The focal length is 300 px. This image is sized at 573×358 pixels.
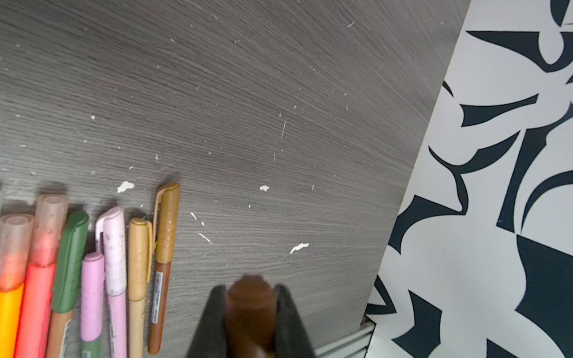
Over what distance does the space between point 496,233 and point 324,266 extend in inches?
12.75

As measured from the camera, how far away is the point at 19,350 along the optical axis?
0.164 metres

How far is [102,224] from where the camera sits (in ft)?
0.591

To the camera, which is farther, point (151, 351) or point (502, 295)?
point (502, 295)

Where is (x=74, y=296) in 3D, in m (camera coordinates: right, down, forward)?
(-0.133, 0.068, 0.179)

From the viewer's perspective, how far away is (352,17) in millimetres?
320

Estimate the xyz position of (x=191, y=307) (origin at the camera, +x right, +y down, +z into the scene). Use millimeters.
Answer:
(-87, 107, 277)

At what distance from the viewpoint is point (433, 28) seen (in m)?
0.486

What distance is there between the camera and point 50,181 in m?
0.156

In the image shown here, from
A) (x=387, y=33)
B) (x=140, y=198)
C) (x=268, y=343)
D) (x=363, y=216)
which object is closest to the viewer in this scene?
(x=268, y=343)

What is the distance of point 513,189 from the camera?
568 millimetres

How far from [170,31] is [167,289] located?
0.592ft

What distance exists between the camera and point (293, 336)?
0.255ft

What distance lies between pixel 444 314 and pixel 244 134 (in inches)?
20.86

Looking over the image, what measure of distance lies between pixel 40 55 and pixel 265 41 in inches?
6.41

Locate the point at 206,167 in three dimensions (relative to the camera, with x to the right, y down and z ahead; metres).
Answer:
(-0.066, -0.009, 0.238)

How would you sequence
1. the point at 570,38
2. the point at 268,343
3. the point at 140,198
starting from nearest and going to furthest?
the point at 268,343, the point at 140,198, the point at 570,38

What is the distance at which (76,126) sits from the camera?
156mm

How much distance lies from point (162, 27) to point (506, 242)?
24.14 inches

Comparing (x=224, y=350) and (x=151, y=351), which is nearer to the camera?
(x=224, y=350)

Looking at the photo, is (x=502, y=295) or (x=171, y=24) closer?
(x=171, y=24)

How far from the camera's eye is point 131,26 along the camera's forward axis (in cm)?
16.0

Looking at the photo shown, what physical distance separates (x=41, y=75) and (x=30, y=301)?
0.118 metres
